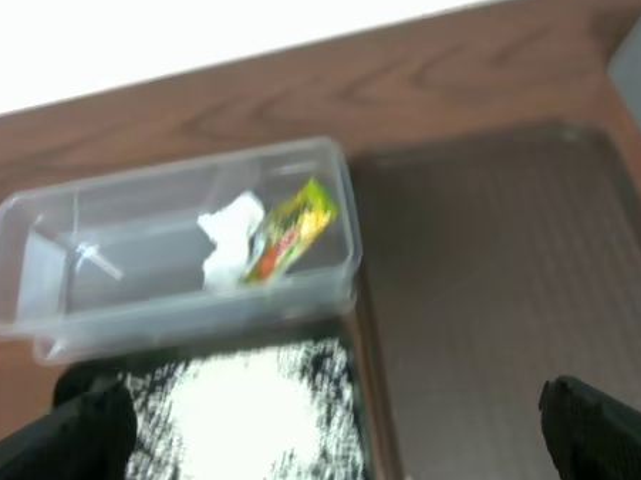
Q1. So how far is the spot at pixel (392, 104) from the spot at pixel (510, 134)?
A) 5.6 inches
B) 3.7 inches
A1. A) 5.6 inches

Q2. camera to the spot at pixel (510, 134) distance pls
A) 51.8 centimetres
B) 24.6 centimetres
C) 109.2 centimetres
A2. A) 51.8 centimetres

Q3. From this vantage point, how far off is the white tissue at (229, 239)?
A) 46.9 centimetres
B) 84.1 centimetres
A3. A) 46.9 centimetres

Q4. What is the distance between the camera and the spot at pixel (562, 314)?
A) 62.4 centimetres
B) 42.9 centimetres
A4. B) 42.9 centimetres

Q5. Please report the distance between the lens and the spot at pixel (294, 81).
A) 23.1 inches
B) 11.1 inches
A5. A) 23.1 inches

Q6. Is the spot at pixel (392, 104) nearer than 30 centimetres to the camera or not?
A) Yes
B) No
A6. B) No

